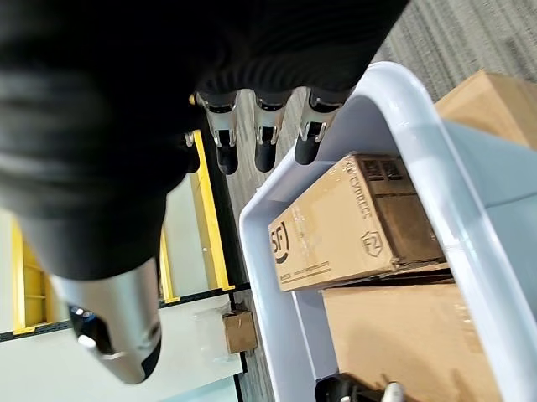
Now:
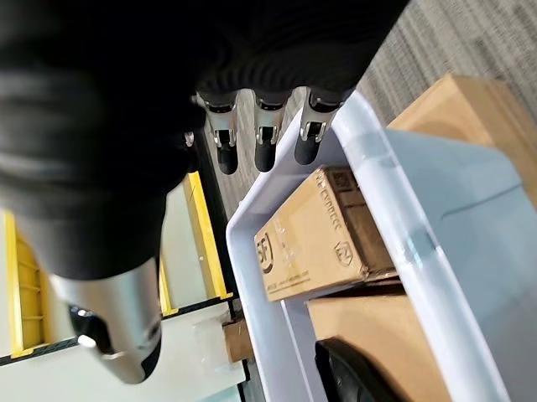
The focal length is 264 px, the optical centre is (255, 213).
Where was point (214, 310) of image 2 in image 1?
[215, 301]
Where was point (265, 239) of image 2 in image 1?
[281, 229]
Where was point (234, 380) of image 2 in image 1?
[231, 371]
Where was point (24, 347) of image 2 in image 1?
[26, 325]
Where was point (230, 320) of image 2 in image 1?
[230, 312]
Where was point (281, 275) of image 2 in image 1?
[297, 264]
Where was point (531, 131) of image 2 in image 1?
out of view
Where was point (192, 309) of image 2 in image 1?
[194, 299]
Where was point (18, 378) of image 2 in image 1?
[18, 357]
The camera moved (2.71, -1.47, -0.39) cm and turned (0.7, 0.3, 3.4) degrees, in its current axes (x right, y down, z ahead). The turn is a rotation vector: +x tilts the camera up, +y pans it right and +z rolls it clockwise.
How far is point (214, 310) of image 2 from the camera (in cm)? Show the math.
Same point in image 1: (215, 301)
Lens distortion: small
Without the rotation = (215, 301) rotated by (-0.7, -0.3, -3.4) degrees = (219, 307)
Disparity in x = 219 - 214 = 5 px, too small to triangulate
Estimated depth ~ 146.3 cm
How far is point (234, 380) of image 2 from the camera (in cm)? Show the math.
Same point in image 1: (231, 371)
Lens distortion: small
Without the rotation = (231, 371) rotated by (-0.7, -0.3, -3.4) degrees = (239, 377)
Disparity in x = 239 - 234 = 5 px, too small to triangulate
Estimated depth ~ 138.8 cm
